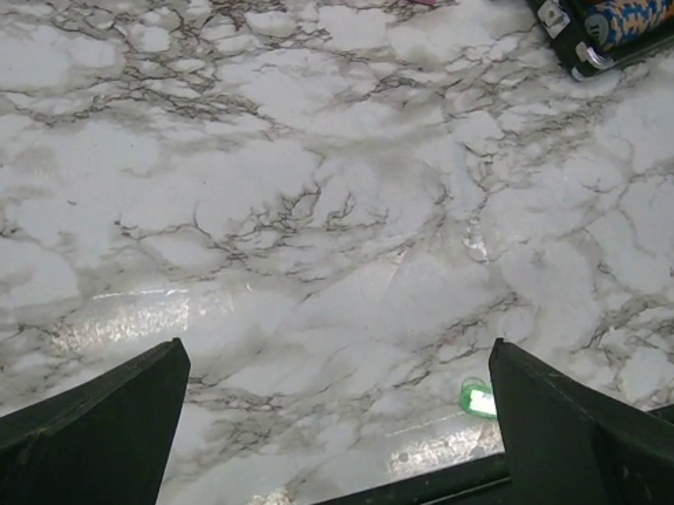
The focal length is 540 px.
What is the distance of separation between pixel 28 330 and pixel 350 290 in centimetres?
22.2

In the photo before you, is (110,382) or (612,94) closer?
(110,382)

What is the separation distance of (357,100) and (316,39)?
0.200 ft

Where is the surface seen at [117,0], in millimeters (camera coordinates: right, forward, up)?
(-166, 426, 190)

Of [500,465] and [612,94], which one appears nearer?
[500,465]

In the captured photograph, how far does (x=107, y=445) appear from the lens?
0.103 metres

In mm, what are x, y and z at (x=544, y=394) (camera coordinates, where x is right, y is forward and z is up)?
(41, 104, -28)

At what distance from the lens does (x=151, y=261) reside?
385 mm

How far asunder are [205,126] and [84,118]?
0.277 feet

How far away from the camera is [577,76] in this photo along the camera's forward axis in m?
0.472

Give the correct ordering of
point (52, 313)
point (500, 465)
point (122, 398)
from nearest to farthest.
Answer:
point (122, 398)
point (52, 313)
point (500, 465)

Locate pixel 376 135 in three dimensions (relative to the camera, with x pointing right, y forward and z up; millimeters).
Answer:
(32, 438, 94)

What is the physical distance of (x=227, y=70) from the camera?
0.428 m

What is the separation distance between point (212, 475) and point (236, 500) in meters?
0.024

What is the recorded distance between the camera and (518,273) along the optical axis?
16.99 inches

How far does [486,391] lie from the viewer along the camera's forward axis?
0.395m

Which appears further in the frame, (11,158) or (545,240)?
(545,240)

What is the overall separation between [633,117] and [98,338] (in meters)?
0.486

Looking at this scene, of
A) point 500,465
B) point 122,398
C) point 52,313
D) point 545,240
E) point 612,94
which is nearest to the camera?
point 122,398

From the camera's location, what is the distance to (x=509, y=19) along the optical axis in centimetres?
48.7

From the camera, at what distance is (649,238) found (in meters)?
0.462

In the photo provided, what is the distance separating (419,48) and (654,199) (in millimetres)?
248

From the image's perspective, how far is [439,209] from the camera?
433mm
